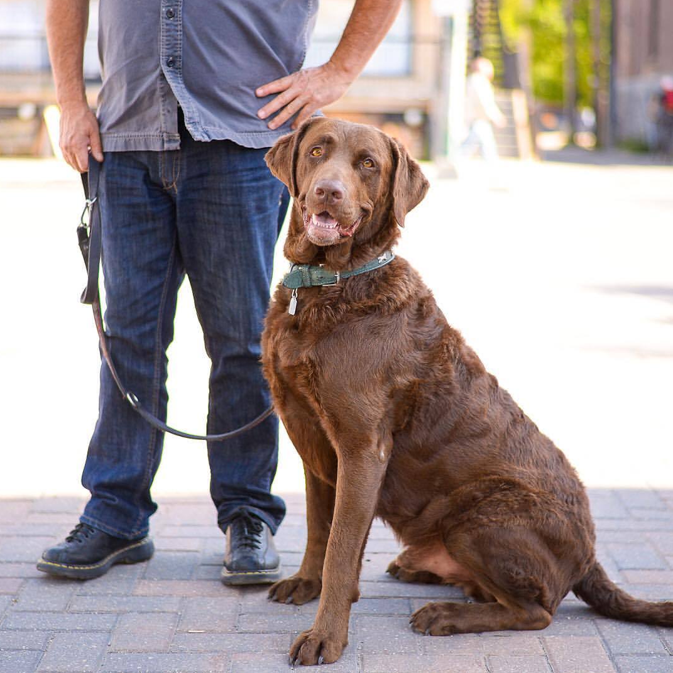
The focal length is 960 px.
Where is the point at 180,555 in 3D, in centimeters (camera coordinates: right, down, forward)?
(-60, 84, 369)

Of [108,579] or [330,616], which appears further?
[108,579]

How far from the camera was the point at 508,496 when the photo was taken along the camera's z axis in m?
3.03

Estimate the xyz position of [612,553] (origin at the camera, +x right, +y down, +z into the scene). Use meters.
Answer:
(1.09, 0.86, 3.79)

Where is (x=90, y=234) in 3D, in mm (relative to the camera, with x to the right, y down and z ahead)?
(-905, -376, 3524)

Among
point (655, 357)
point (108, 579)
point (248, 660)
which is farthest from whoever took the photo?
point (655, 357)

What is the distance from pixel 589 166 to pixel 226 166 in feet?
78.7

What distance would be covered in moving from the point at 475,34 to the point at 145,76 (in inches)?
1085

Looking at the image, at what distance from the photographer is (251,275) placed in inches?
136

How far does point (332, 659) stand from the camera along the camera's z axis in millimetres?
2905

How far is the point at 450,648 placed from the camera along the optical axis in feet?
9.89

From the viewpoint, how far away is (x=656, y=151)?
31051mm

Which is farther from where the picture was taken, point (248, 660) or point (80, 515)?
point (80, 515)

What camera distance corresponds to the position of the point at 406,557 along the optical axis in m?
3.39

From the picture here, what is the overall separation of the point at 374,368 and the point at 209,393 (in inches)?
35.7

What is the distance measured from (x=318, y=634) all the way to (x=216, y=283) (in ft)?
4.20

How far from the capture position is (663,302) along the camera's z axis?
8.49 m

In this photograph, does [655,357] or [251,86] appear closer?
[251,86]

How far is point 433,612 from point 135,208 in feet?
5.64

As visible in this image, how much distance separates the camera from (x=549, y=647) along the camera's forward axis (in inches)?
119

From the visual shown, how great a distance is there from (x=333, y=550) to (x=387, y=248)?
98 cm

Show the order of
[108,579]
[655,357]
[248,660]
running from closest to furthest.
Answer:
[248,660] → [108,579] → [655,357]

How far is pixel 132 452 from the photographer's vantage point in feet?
11.8
